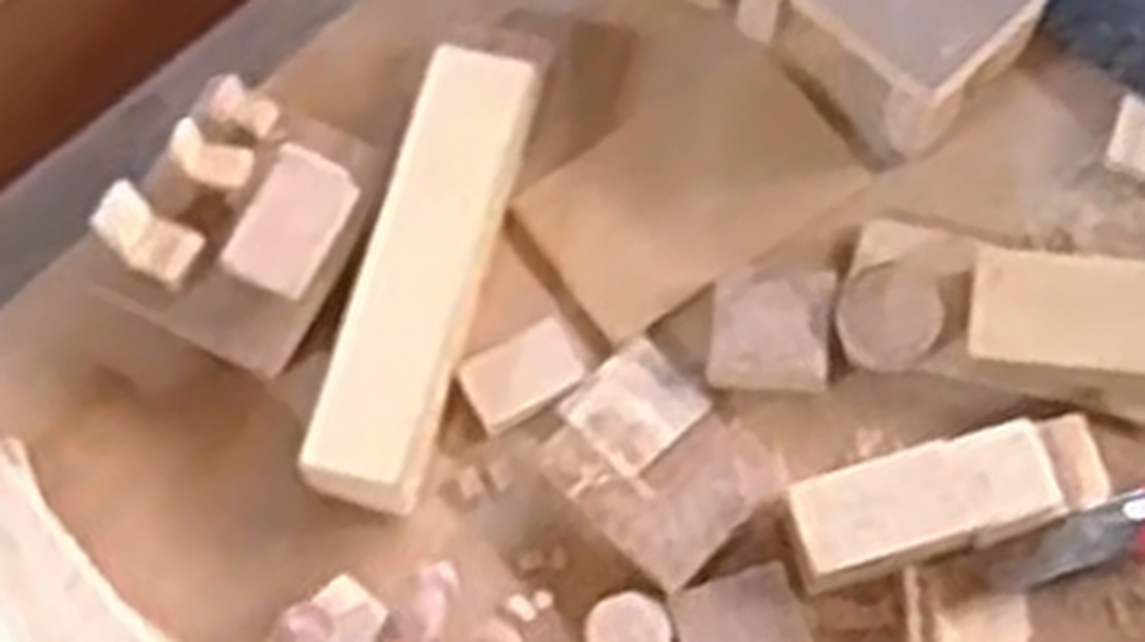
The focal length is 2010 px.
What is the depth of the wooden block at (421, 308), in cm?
72.2
